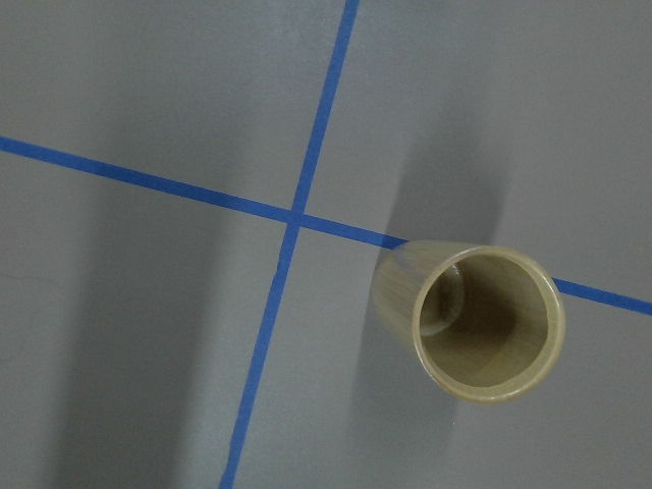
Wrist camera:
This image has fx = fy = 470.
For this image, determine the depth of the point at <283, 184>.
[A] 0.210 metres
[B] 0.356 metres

[B]

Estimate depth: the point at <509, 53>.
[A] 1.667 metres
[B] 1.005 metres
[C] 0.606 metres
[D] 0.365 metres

[D]

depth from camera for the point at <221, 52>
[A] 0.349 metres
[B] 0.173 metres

[A]

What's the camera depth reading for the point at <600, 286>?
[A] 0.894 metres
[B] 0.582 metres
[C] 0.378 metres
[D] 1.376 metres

[C]

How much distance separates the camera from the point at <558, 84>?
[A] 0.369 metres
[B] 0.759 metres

[A]

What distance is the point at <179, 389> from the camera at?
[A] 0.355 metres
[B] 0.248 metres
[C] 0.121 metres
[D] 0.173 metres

[A]

